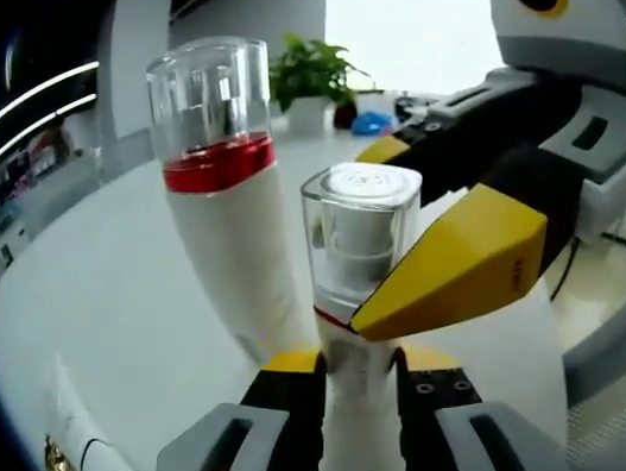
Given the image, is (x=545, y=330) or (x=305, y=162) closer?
(x=545, y=330)

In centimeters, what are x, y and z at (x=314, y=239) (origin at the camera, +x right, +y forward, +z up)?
(0.0, 6.6, -0.1)

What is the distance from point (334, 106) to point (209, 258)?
864mm

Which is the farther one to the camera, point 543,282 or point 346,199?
point 543,282

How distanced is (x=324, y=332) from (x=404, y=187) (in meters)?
0.054

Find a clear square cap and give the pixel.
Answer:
(358, 256)

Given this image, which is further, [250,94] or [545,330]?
[545,330]

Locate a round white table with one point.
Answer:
(102, 303)

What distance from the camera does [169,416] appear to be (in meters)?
0.109

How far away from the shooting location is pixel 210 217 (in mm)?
79

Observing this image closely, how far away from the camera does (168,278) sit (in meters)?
0.226

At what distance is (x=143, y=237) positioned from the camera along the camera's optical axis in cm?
30.6

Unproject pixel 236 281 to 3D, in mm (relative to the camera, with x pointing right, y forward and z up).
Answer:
(-30, 94, -17)

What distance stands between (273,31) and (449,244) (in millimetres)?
2683

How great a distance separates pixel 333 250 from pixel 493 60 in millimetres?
2245

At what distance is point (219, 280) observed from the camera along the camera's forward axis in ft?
0.312

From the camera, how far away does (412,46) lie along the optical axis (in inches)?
58.06

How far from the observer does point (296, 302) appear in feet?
0.405

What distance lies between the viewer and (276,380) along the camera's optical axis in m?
0.081
